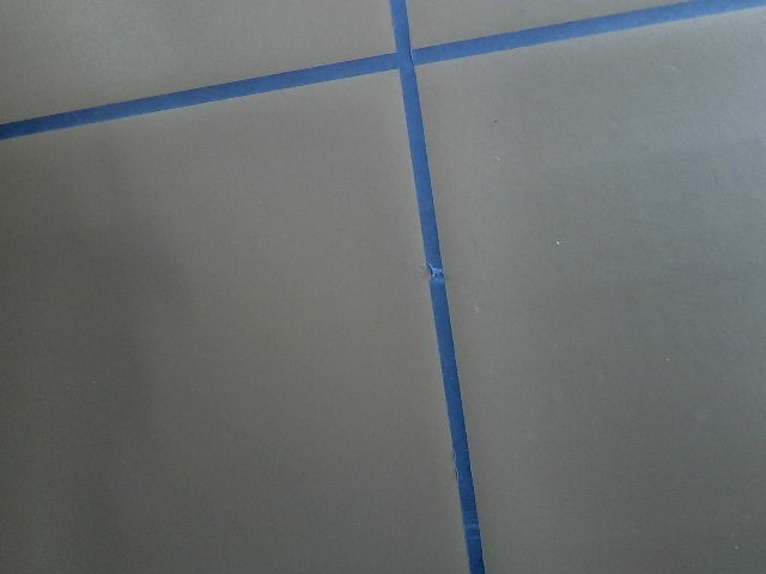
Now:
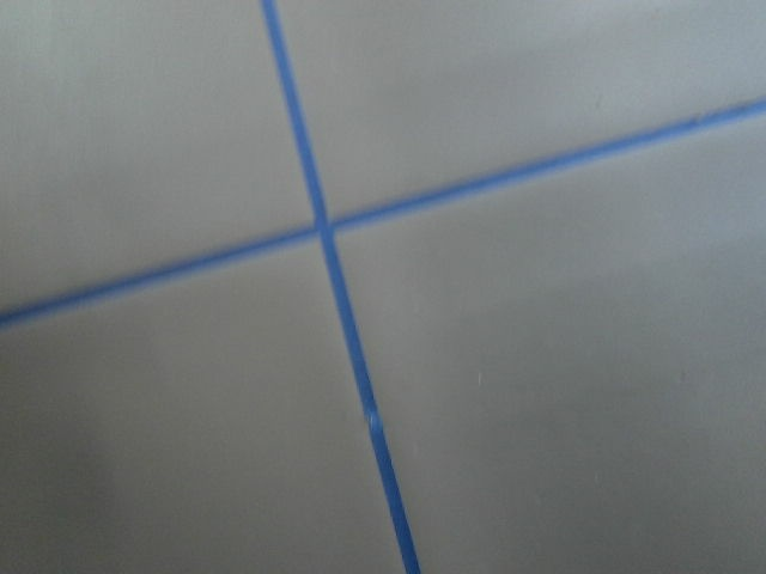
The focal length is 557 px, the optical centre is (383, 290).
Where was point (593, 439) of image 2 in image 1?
[670, 318]
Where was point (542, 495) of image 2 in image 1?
[606, 370]
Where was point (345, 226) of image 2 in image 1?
[429, 54]
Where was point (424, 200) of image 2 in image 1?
[523, 32]
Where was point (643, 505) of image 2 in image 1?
[712, 392]
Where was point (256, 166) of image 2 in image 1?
out of view
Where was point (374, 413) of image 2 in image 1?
[437, 264]
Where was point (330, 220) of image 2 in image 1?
[414, 46]
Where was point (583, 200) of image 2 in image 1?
[705, 51]
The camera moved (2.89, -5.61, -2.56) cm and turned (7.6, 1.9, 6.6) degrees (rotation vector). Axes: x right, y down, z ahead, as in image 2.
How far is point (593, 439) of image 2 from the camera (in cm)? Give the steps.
Match in image 1: (670, 318)
Lens distortion: small
Without the rotation = (670, 318) rotated by (-7.6, -1.9, -6.6) degrees = (656, 360)
Parallax in y = 360 - 439 = -79 px
Pixels from centre = 360 - 290 = 70 px
Depth = (focal length × move down - pixels from centre × move ahead) / parallax = (557 × (-5.61) - 70 × (-2.56)) / (-79) = (-3124.77 - (-179.2)) / (-79) = -2945.57 / (-79) = 37.3 cm
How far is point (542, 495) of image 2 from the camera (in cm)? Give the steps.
Match in image 1: (606, 370)
Lens distortion: small
Without the rotation = (606, 370) rotated by (-7.6, -1.9, -6.6) degrees = (602, 420)
Parallax in y = 420 - 495 = -75 px
Pixels from centre = 420 - 290 = 130 px
Depth = (focal length × move down - pixels from centre × move ahead) / parallax = (557 × (-5.61) - 130 × (-2.56)) / (-75) = (-3124.77 - (-332.8)) / (-75) = -2791.97 / (-75) = 37.2 cm
